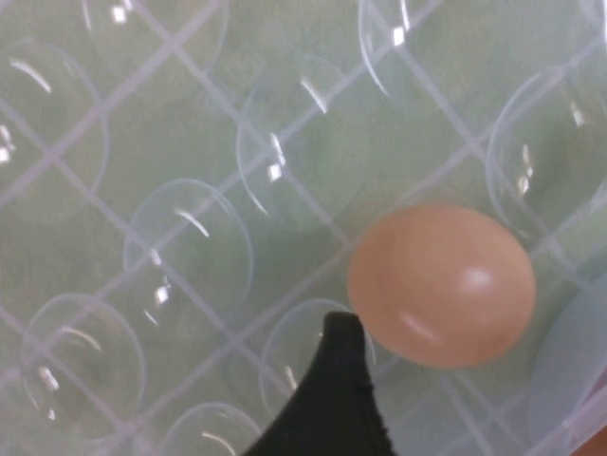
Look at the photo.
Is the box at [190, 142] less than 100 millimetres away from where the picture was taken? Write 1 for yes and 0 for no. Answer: 0
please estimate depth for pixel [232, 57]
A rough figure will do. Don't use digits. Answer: one hundred seventy millimetres
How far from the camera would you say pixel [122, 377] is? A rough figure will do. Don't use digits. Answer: one hundred eighty-nine millimetres
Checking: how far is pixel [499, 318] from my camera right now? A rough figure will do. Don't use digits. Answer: one hundred forty-nine millimetres
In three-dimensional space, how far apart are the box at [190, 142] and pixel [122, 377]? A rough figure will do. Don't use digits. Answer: eighty millimetres
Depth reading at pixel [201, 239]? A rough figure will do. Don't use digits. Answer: one hundred eighty millimetres
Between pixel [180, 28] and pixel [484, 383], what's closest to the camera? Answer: pixel [180, 28]
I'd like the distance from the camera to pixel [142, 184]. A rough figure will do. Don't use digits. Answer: one hundred seventy-six millimetres
